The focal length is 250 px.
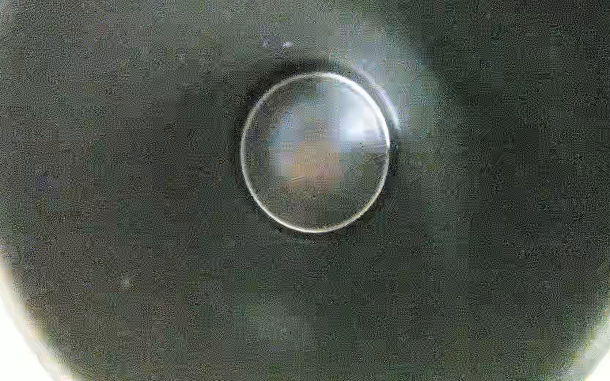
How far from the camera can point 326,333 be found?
0.08 m

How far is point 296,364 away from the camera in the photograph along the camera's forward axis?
7.2 centimetres

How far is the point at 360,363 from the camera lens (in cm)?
6.6

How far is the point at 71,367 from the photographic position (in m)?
0.04

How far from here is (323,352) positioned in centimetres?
7.4

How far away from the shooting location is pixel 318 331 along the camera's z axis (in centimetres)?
7.9

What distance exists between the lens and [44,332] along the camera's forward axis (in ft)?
0.12

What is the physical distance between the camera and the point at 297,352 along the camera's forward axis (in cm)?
7.6
